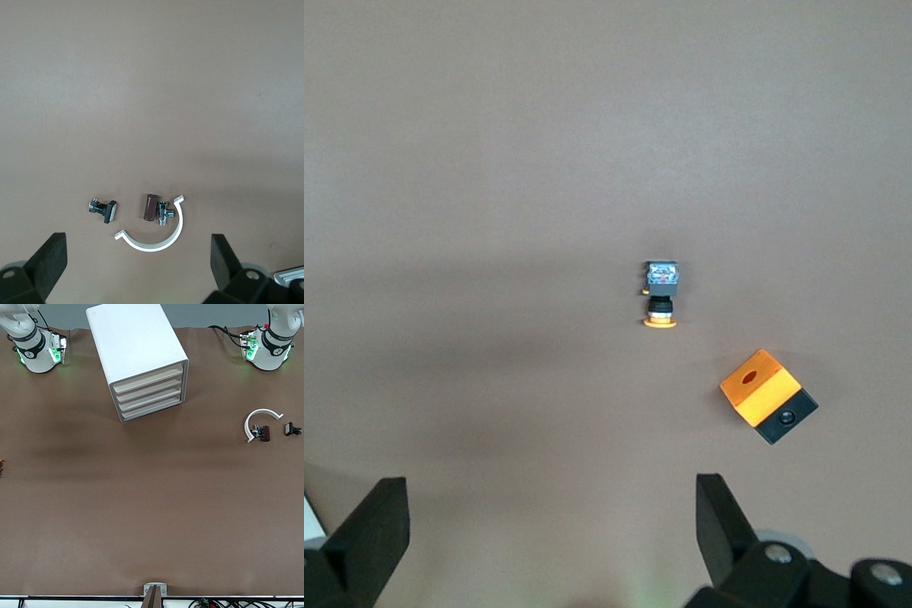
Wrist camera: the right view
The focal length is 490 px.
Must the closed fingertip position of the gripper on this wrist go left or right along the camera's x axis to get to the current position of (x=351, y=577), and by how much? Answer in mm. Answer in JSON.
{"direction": "left", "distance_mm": 42}

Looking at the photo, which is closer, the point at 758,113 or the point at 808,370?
the point at 758,113

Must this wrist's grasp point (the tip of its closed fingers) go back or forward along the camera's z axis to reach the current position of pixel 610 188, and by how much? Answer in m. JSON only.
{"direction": "forward", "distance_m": 0.412}

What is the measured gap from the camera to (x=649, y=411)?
635mm

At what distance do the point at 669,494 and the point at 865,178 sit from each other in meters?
0.46

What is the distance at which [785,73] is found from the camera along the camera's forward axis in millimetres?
552

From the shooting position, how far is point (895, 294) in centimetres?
60.8

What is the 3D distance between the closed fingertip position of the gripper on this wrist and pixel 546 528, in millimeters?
570

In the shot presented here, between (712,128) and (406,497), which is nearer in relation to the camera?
(406,497)

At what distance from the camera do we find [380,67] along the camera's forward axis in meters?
0.54

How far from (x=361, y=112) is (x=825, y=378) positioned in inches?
25.47

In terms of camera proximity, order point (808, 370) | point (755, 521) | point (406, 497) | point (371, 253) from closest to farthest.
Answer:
point (406, 497), point (371, 253), point (808, 370), point (755, 521)

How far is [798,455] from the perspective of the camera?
2.140ft

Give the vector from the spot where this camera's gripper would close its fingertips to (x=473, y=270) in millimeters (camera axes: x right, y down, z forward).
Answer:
(-146, -101, 429)

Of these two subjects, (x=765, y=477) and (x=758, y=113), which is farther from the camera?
(x=765, y=477)

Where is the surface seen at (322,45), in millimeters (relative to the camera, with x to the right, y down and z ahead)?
(-323, -293, 535)

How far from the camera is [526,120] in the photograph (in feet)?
1.83

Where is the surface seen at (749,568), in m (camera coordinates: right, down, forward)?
(0.029, 0.055, 0.103)

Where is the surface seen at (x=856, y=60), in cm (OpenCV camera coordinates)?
(27.4, -26.8, 55.1)

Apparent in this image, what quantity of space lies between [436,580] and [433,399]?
0.919 ft

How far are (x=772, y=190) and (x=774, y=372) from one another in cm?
21.1

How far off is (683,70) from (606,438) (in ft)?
1.50

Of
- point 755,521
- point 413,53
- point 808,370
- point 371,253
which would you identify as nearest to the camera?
point 413,53

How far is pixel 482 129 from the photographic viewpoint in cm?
55.8

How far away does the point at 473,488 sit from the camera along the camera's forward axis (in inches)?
25.76

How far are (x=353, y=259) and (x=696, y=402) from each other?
0.47 m

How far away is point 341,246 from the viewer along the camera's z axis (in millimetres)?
582
